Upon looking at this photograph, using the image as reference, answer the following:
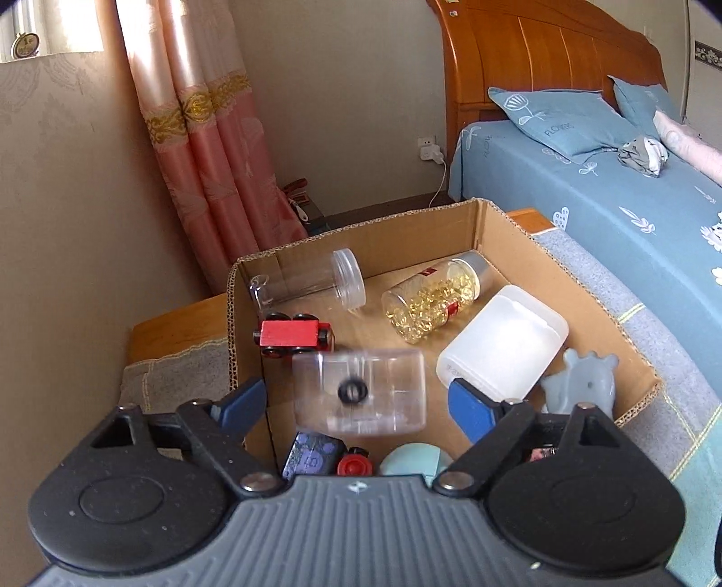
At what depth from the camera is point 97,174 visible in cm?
31.7

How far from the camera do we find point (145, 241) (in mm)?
451

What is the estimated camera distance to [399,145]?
50.40 inches

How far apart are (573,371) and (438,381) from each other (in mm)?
105

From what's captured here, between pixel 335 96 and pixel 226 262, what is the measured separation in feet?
2.74

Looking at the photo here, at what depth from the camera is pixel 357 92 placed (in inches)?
42.85

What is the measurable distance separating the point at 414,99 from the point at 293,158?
21.25 inches

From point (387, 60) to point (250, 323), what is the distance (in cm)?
121.3

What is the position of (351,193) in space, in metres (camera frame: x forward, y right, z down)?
(1.370, -0.023, -0.463)

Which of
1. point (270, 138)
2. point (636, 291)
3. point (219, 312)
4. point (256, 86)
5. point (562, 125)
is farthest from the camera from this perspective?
point (270, 138)

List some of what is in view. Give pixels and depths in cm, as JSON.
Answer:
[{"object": "cardboard box", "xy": [582, 307], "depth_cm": 21.5}]

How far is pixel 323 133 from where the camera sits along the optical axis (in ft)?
3.83

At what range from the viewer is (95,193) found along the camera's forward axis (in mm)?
313

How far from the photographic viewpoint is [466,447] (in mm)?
205

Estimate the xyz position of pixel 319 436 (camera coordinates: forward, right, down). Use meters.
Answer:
(0.191, -0.023, 0.080)

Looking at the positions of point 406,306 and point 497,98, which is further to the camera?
point 497,98

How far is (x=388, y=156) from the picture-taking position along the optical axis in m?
1.30

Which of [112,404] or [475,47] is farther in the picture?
[475,47]
